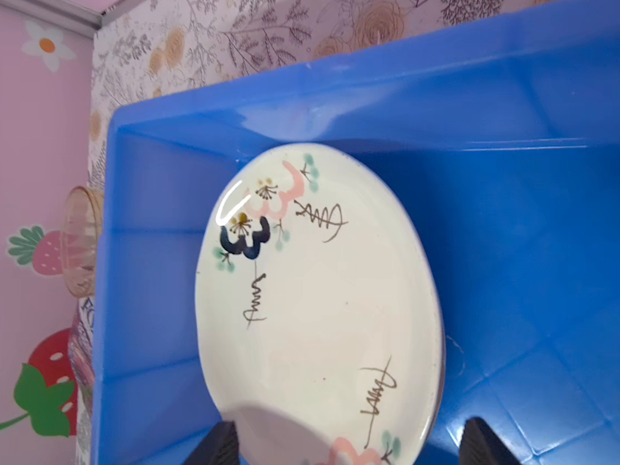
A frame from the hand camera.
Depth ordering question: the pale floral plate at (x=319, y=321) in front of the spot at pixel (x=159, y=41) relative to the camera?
yes
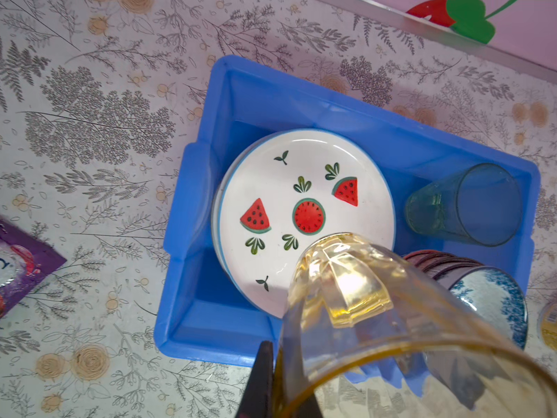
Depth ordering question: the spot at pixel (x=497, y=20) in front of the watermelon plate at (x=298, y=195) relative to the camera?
no
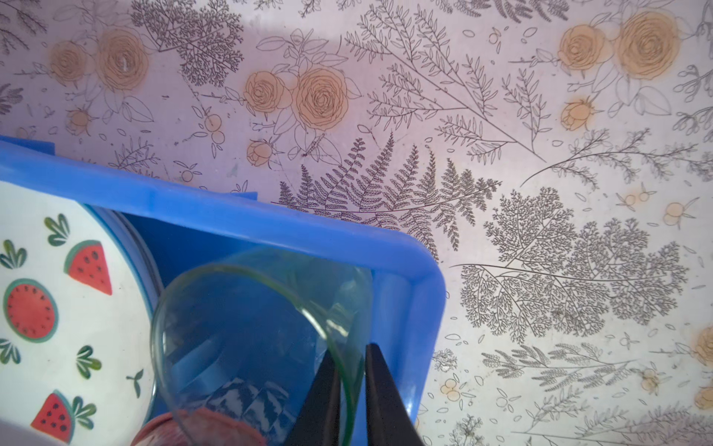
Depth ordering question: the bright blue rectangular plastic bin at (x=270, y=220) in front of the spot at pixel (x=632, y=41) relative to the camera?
yes
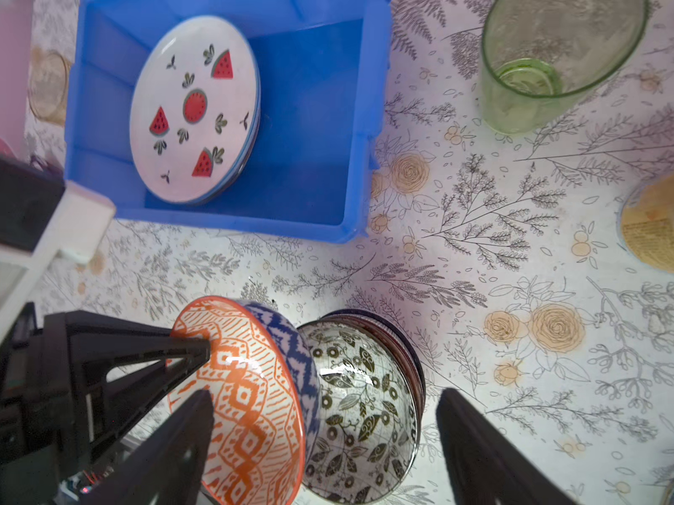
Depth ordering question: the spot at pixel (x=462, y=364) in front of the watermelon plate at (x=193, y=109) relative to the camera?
yes
